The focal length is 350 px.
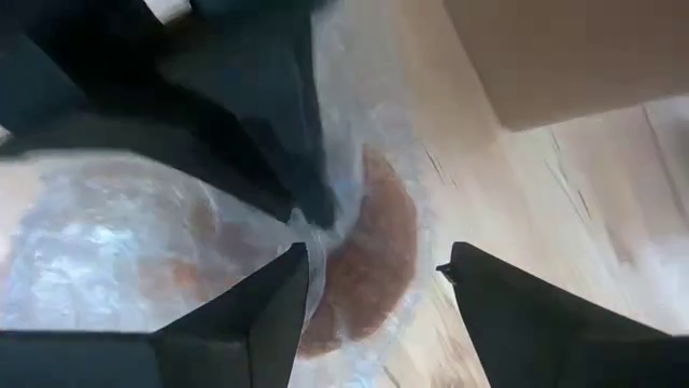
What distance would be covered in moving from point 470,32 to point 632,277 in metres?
0.230

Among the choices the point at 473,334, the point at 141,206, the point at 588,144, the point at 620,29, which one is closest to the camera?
the point at 473,334

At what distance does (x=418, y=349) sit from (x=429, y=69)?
0.189 meters

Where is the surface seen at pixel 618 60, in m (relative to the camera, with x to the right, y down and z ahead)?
(0.118, -0.058, 0.150)

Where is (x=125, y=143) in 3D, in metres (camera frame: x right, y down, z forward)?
(-0.048, -0.011, 0.076)

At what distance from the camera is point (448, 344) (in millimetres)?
241

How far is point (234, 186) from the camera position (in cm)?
9.1

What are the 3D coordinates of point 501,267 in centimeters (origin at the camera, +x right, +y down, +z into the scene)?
(3.8, 1.8, 8.5)

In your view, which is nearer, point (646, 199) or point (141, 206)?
point (141, 206)

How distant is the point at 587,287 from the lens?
0.264 metres

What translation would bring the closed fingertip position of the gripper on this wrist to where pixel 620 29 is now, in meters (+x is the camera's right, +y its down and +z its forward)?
(0.103, -0.087, 0.033)

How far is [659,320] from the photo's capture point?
28.1 centimetres

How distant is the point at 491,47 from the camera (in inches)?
8.28

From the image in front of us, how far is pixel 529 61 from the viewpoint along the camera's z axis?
191 millimetres

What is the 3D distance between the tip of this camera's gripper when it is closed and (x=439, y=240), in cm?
13.9

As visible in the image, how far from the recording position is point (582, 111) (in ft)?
0.588

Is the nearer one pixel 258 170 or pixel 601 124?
pixel 258 170

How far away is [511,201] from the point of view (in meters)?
0.248

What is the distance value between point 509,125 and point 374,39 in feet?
0.355

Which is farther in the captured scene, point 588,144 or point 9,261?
point 588,144

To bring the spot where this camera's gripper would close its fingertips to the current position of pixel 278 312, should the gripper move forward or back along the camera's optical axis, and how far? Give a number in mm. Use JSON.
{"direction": "back", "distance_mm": 37}

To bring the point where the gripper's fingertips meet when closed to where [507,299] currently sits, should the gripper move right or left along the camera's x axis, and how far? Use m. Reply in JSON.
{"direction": "right", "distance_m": 0.024}

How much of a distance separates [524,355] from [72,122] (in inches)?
4.07

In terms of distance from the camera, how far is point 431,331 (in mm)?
238

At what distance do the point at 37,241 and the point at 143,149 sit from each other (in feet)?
0.545

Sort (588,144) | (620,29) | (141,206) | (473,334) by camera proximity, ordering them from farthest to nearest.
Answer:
(588,144)
(141,206)
(620,29)
(473,334)
